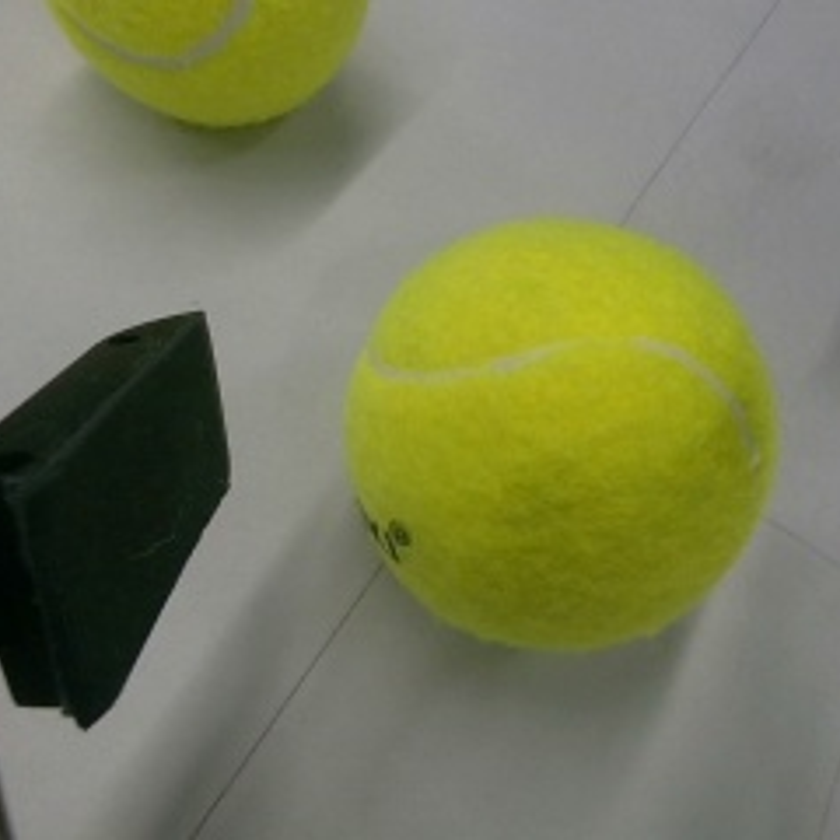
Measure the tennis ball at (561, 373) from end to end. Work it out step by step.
Real span ≈ 6.0 cm
Opposite edges: (561, 222), (561, 649)
Span in pixels = 649 - 222 = 427 px
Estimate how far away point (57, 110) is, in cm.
17.1
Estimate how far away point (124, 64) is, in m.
0.15
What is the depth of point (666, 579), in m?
0.10
